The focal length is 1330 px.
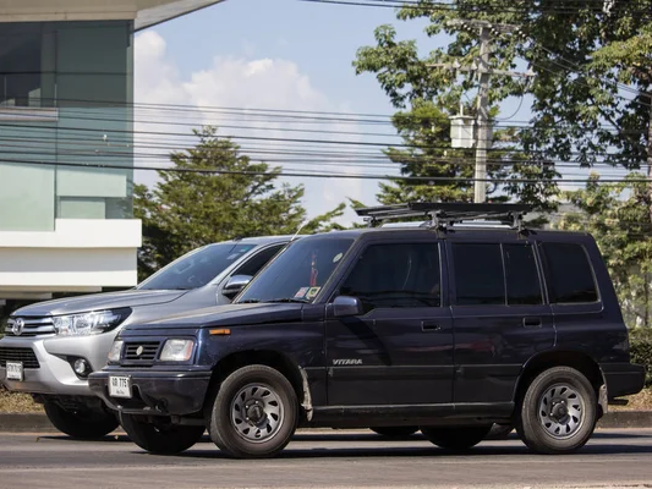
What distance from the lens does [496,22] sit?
35319mm

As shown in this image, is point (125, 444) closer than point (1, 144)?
Yes

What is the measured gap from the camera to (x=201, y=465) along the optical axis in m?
9.87

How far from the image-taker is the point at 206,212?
64805 mm

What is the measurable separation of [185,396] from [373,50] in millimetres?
28085

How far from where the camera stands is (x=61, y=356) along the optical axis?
12481mm

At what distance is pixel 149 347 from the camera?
411 inches

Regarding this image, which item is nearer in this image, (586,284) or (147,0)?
(586,284)

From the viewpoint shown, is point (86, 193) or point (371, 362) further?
point (86, 193)

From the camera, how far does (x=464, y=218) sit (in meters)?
11.8

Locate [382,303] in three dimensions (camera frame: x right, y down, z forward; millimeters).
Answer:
(456, 480, 10798)

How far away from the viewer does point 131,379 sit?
10.3 metres

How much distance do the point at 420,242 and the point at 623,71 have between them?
25182mm

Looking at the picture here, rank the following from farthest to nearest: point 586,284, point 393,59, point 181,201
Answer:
1. point 181,201
2. point 393,59
3. point 586,284

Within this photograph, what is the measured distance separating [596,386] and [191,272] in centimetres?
432

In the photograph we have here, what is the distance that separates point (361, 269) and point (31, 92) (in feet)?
103

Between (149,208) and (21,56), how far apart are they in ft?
86.9

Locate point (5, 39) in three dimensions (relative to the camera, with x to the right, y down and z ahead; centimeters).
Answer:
(-969, -620, 4030)

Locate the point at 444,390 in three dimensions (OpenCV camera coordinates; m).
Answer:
(0.96, 1.19, 10.81)

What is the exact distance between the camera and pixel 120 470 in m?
9.43

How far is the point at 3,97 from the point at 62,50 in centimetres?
230

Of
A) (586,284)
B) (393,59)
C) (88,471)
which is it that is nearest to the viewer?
(88,471)

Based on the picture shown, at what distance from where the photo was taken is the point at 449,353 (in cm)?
1085
